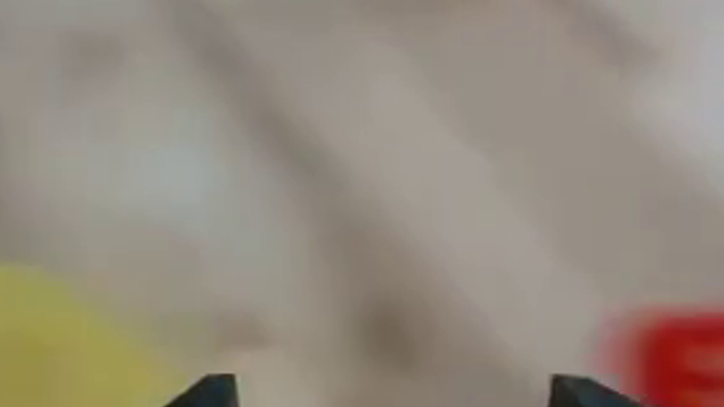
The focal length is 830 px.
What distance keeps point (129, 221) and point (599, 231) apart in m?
0.16

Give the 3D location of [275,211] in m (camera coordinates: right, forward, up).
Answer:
(-0.029, 0.279, -0.003)

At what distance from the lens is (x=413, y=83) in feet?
0.92

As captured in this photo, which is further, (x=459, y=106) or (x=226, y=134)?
(x=226, y=134)

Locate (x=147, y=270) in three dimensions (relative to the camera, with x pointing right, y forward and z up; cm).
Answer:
(-7.5, 28.6, -2.3)

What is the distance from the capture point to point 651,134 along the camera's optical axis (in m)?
0.25

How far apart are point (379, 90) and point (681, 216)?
10.5 cm

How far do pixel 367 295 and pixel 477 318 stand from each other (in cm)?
3.5

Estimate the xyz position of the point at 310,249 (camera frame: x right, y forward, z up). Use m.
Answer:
(-0.017, 0.268, -0.015)

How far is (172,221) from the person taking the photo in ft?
0.95

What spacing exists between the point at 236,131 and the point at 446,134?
0.251ft

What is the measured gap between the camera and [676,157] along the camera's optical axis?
0.794ft

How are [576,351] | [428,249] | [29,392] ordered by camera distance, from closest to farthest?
[576,351] → [428,249] → [29,392]

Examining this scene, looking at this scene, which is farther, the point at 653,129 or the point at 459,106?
the point at 459,106

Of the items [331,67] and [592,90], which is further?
[331,67]

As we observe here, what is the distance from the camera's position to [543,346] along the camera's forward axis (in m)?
0.23

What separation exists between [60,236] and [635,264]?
0.20 meters

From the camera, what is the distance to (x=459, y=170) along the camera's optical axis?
26.3cm

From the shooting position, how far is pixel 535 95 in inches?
10.42

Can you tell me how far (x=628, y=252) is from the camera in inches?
9.26

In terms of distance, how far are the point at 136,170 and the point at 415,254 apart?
4.48 inches

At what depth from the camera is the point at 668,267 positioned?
230 mm

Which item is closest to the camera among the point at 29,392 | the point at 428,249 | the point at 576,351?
the point at 576,351
